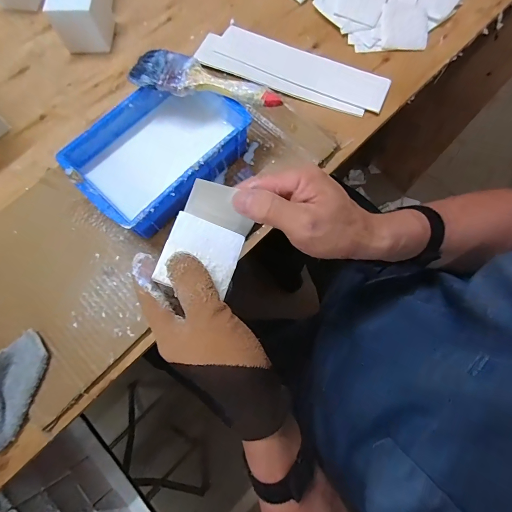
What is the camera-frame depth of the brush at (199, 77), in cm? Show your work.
Edge pixels: (131, 68), (283, 104)
Actual span parallel to the image plane ≈ 18.5 cm
Apparent span = √((283 − 131)² + (104 − 68)²) = 156 px
Focal length ≈ 320 px
Distance = focal length × actual span ÷ apparent span = 320 × 18.5 ÷ 156 = 37.9 cm
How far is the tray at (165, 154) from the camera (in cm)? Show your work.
Edge pixels: (102, 213), (229, 98)
Actual span parallel to the image plane ≈ 21.7 cm
Apparent span = √((229 − 102)² + (213 − 98)²) = 171 px
Distance = focal length × actual span ÷ apparent span = 320 × 21.7 ÷ 171 = 40.6 cm
